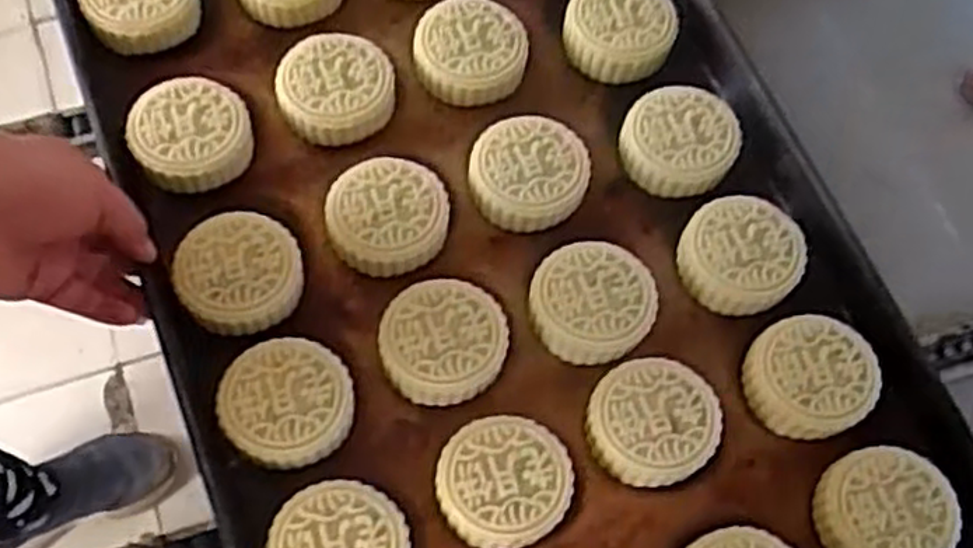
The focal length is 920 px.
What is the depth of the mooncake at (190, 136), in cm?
56.0
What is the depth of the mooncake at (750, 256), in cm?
54.9
